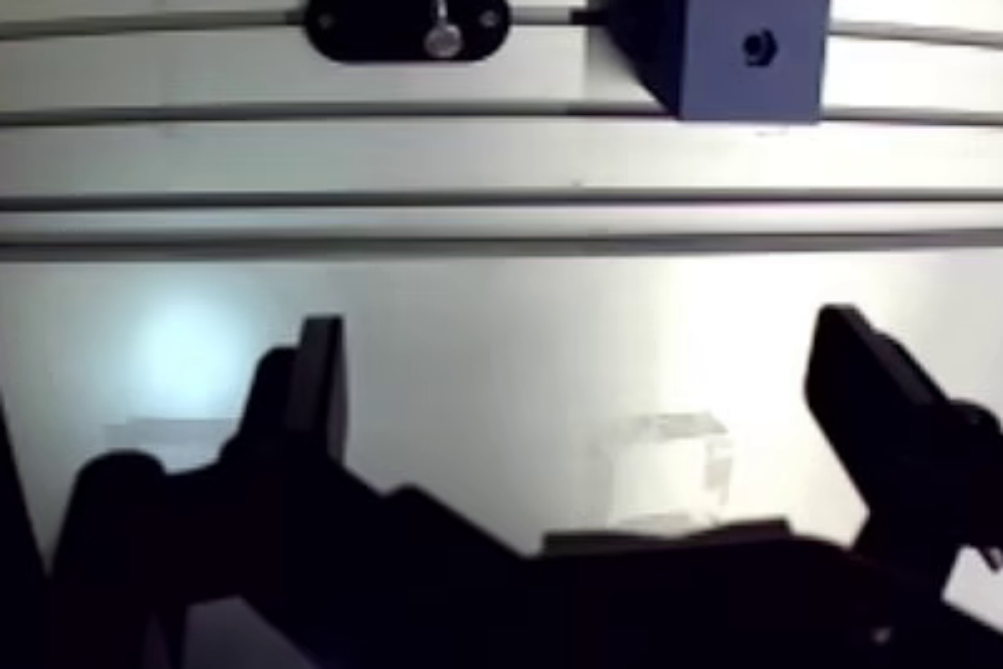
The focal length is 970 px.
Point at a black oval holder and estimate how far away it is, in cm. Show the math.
Pixel: (365, 16)
Edge pixels: (300, 17), (511, 17)
Size in the image = 511 - 300 = 211 px
Physical size ≈ 10.7 cm
Distance = focal length · physical size / size in the image = 970 · 10.7 / 211 = 49.2 cm
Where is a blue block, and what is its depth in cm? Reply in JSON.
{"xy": [712, 3], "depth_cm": 42.1}
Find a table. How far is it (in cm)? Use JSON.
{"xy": [609, 157], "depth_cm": 52.1}
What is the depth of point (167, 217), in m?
0.528
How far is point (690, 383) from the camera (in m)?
0.564
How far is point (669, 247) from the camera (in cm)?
53.6
